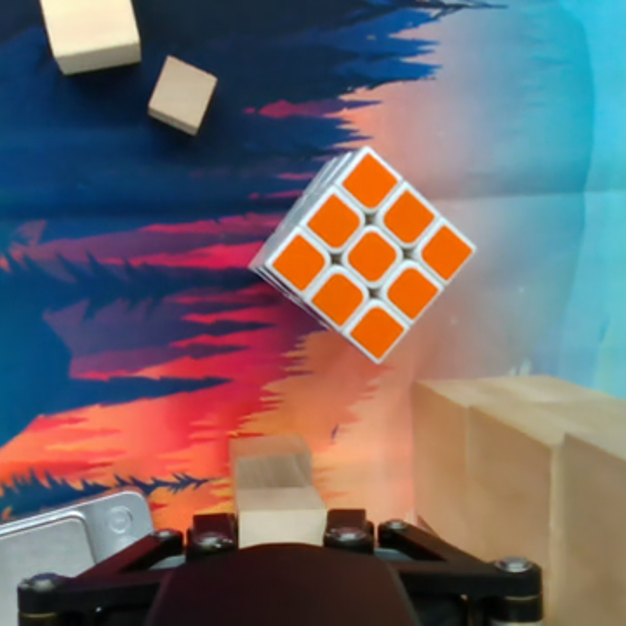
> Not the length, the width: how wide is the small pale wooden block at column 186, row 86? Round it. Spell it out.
two centimetres
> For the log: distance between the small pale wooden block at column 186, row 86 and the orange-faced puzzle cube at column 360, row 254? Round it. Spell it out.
nine centimetres
